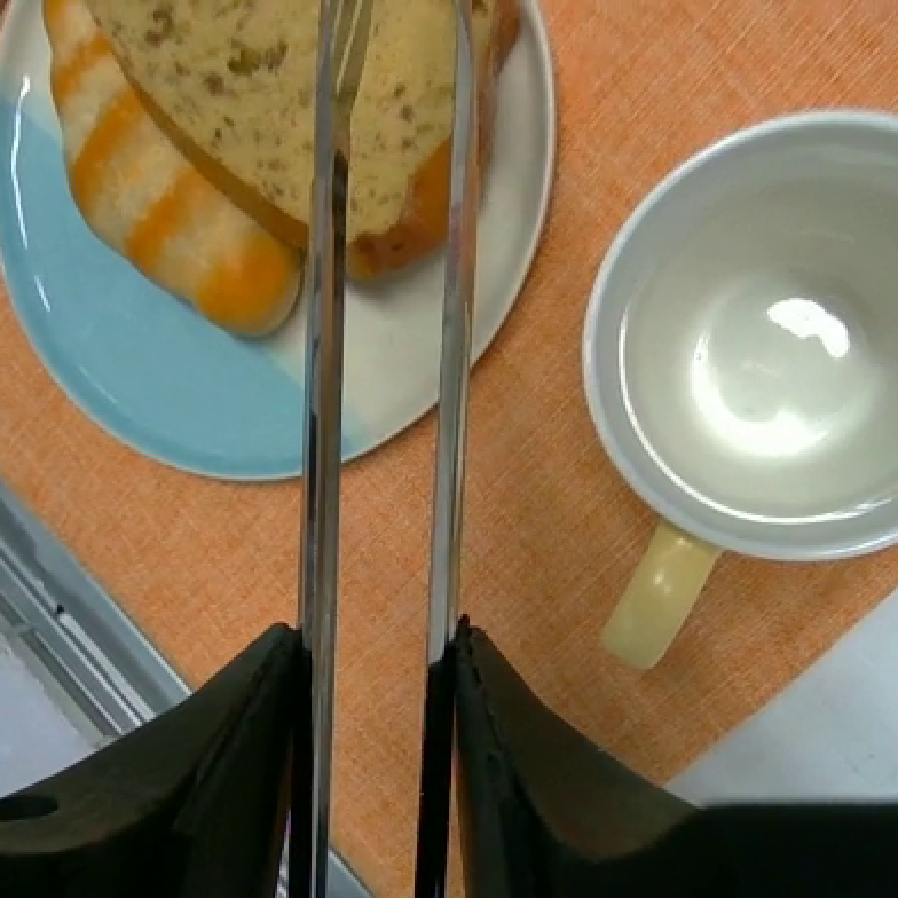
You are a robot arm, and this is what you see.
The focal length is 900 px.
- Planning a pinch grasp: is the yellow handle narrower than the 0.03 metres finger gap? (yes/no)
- Yes
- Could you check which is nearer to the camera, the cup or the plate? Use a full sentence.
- Of the cup and the plate, the lower depth value goes to the cup.
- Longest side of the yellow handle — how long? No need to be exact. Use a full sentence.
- Along its longest axis, the yellow handle measures 0.03 metres.
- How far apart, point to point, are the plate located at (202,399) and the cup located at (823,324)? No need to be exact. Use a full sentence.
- The plate located at (202,399) and the cup located at (823,324) are 0.20 metres apart.
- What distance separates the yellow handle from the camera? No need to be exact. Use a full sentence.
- The image puts the yellow handle at a depth of 0.19 metres.
